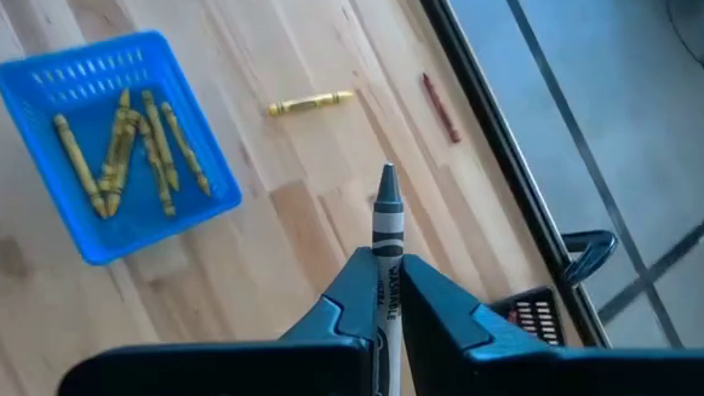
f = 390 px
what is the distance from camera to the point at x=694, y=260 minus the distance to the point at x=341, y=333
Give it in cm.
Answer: 199.8
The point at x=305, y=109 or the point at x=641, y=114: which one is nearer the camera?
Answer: point at x=305, y=109
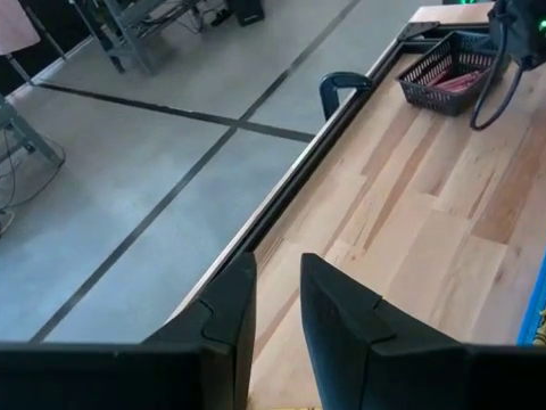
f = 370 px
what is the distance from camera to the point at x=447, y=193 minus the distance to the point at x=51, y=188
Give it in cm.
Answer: -210.3
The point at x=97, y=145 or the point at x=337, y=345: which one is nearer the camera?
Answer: point at x=337, y=345
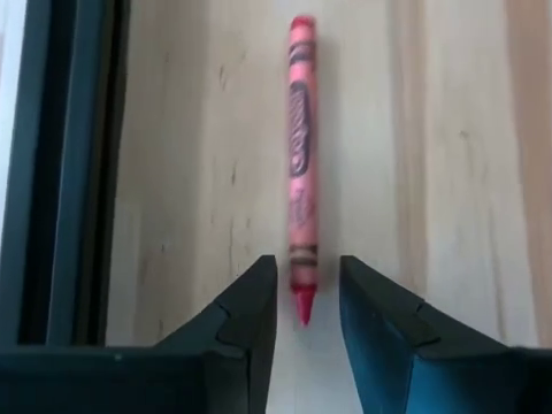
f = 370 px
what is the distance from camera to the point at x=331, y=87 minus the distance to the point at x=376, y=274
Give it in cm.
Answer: 2.6
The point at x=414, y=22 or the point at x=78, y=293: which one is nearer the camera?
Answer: point at x=78, y=293
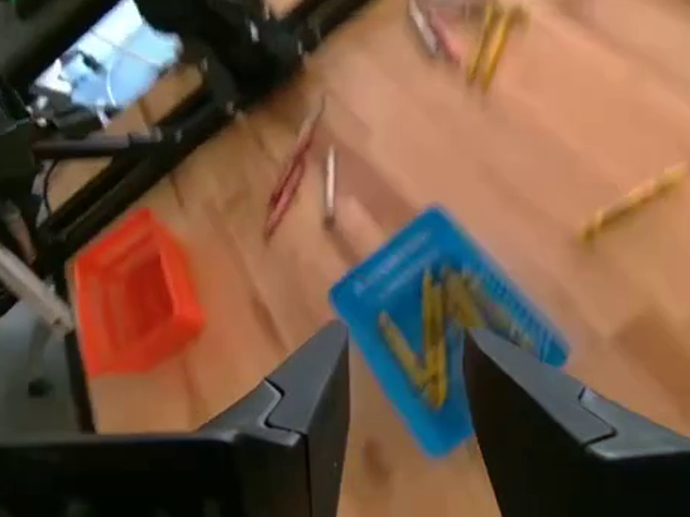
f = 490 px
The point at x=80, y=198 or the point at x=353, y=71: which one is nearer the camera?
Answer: point at x=353, y=71
